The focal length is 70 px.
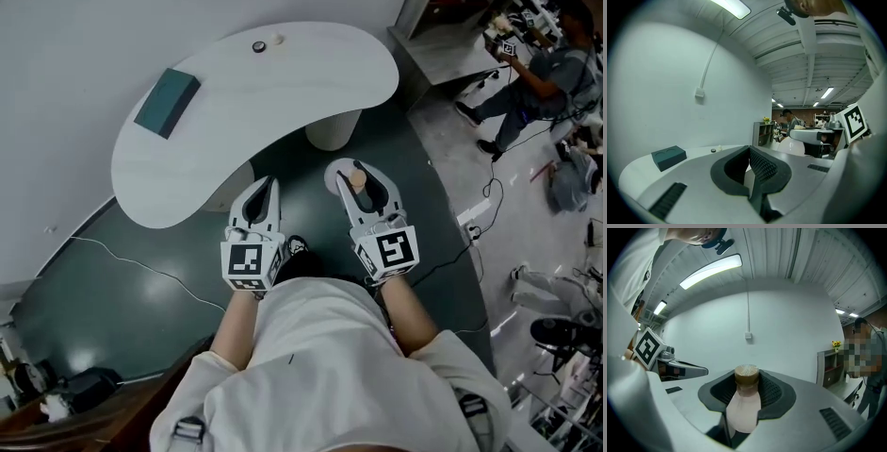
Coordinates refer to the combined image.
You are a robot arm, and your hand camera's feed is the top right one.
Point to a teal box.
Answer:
(667, 156)

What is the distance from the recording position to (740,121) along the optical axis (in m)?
1.074

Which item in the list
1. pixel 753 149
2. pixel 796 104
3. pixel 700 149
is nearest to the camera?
pixel 753 149

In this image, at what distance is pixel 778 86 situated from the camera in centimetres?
271.2

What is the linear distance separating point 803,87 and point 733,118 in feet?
10.453

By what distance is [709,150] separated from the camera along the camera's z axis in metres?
0.578

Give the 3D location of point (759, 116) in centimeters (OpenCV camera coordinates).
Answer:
(27.3, 8.2, 151.4)

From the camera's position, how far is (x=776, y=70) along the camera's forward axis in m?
1.782

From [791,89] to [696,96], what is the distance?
3499 millimetres

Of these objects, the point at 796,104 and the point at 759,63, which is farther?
the point at 796,104

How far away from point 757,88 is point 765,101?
464 millimetres

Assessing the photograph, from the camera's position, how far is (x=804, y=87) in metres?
2.244

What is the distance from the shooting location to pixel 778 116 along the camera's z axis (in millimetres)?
4246

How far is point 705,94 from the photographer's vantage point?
2.179 ft

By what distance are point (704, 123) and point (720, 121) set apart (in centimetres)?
19.3

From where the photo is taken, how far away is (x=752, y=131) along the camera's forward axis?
1.329m

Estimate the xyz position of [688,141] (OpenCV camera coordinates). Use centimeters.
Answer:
(-60.2, 29.3, 51.5)

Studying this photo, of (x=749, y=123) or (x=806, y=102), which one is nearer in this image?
(x=749, y=123)
